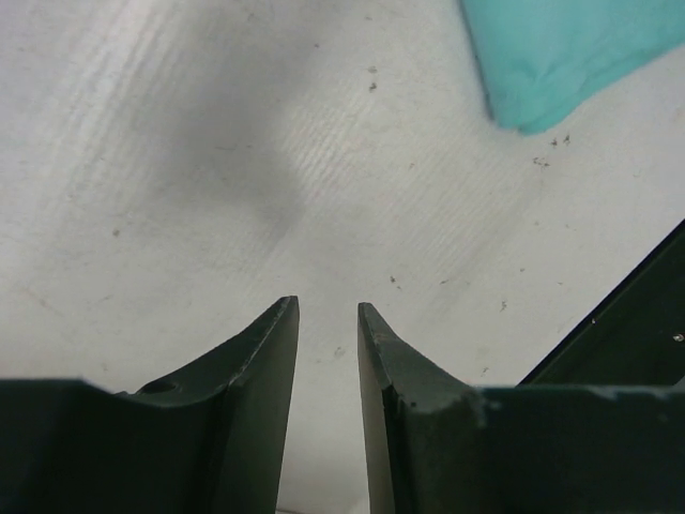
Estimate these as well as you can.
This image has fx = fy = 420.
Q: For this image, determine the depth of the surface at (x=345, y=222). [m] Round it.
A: 0.20 m
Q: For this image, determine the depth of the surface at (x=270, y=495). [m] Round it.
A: 0.10 m
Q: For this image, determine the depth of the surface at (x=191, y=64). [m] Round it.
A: 0.16 m
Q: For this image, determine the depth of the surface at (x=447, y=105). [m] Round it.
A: 0.19 m
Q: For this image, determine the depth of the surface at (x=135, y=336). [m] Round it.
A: 0.20 m
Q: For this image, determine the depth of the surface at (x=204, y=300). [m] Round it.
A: 0.20 m
